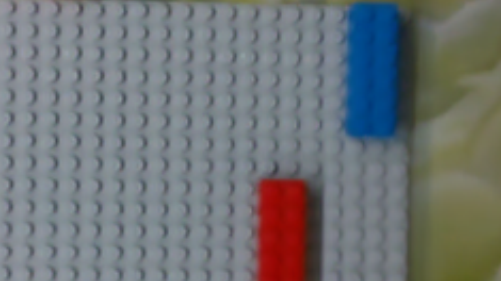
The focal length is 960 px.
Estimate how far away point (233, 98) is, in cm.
34.7
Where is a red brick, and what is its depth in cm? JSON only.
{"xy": [282, 245], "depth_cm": 34.0}
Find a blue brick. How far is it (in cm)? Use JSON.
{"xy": [374, 69], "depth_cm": 34.1}
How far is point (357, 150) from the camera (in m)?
0.348
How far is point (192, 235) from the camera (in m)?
0.346
